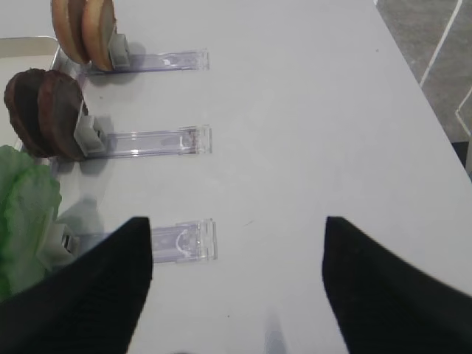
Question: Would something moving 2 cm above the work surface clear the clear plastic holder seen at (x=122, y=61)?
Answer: nope

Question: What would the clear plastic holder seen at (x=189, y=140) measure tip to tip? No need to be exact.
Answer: 12 cm

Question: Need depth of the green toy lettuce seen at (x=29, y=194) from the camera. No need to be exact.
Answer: 27 cm

